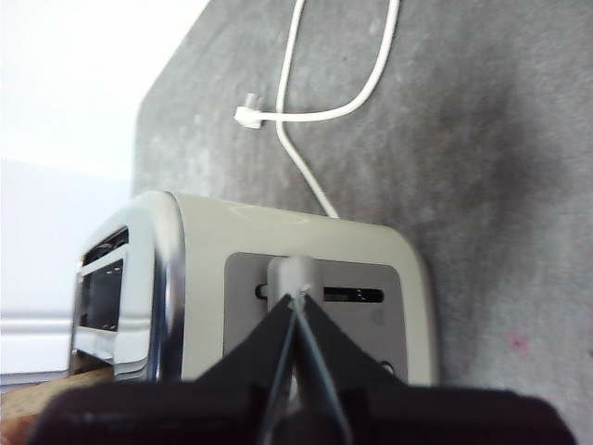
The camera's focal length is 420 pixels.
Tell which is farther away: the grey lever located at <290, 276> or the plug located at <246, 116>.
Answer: The plug
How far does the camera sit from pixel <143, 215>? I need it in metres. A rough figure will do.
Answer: ~0.20 m
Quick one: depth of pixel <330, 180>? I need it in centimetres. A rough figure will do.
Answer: ~38 cm
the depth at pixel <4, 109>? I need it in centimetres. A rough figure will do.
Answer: ~99 cm
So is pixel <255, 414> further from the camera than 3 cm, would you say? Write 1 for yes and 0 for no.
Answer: 1
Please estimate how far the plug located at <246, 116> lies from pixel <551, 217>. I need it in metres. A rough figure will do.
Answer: ~0.36 m
